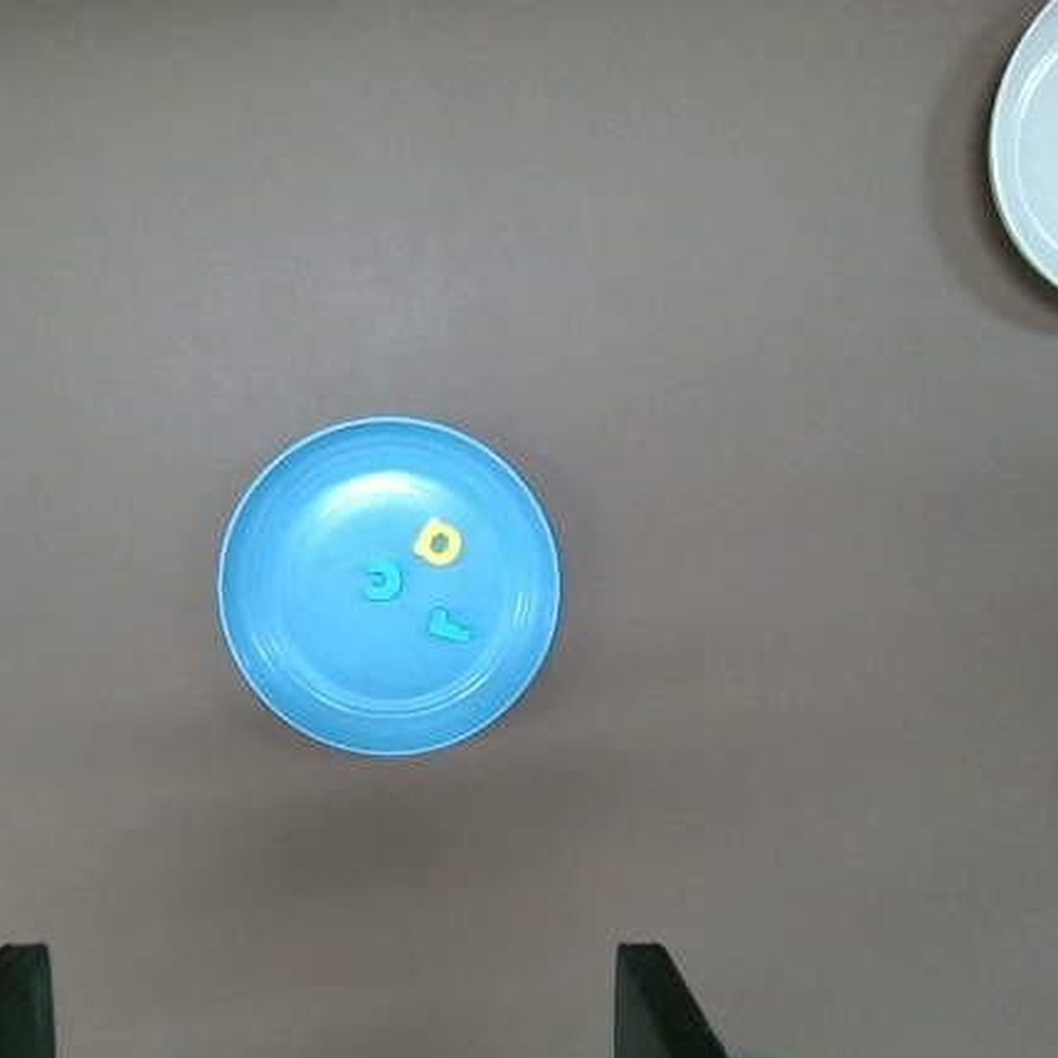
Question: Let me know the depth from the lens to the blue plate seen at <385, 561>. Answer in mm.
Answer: 567 mm

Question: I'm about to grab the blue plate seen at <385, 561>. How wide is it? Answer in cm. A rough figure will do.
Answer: 20 cm

